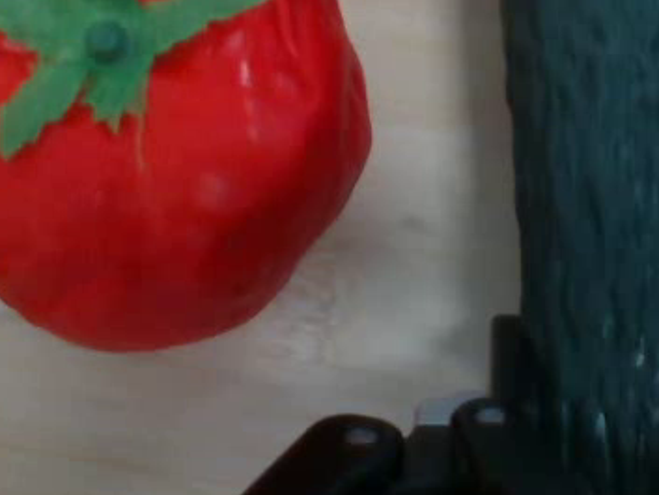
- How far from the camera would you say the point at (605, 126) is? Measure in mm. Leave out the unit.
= 167
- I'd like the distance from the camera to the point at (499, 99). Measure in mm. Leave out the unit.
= 223
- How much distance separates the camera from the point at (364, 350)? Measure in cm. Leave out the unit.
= 21.5
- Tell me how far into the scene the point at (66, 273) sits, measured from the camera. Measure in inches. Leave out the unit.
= 6.3
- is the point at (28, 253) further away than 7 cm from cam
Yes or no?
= yes
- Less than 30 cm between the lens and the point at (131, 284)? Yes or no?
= yes
